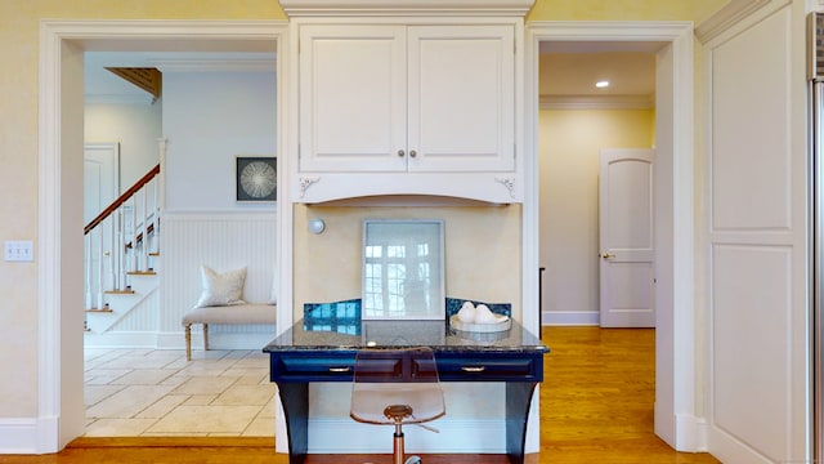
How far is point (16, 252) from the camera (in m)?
2.688
